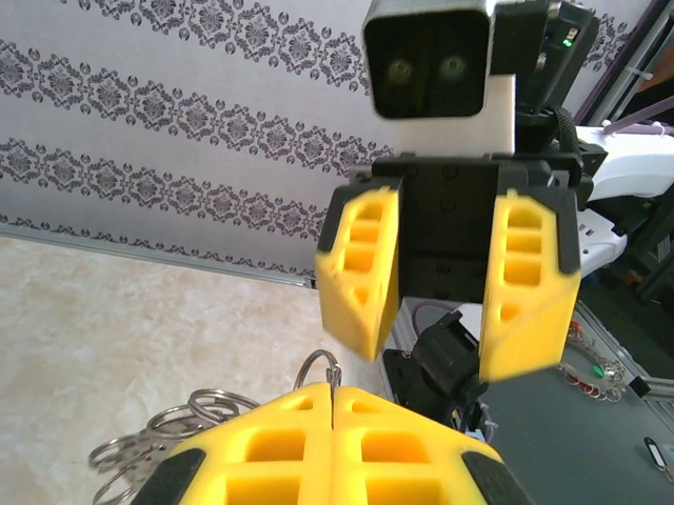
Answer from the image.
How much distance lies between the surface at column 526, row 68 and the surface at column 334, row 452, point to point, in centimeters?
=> Taking depth into account, the surface at column 526, row 68 and the surface at column 334, row 452 are 14.5 centimeters apart.
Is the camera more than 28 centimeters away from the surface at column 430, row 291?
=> No
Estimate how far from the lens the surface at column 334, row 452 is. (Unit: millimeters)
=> The estimated depth of the surface at column 334, row 452 from the camera is 64 millimeters.
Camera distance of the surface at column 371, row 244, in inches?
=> The camera is separated from the surface at column 371, row 244 by 5.8 inches.
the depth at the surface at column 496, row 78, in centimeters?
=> The surface at column 496, row 78 lies at roughly 15.0 centimeters from the camera.
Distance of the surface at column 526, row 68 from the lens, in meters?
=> In camera coordinates, the surface at column 526, row 68 has a depth of 0.146 meters.
